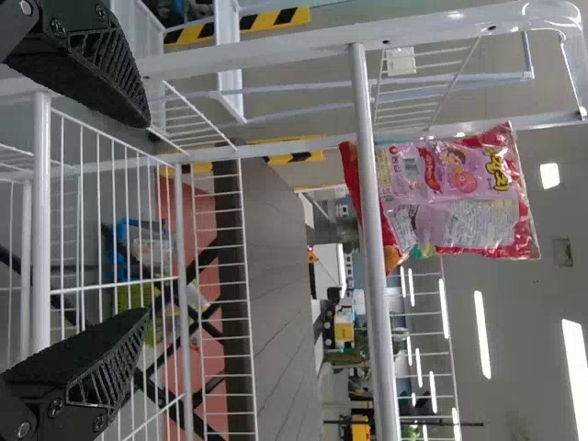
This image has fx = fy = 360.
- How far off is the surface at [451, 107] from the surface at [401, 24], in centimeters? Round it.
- Approximately 136cm.
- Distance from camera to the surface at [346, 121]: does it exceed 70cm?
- Yes.
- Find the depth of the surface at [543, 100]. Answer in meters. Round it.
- Approximately 1.40m.
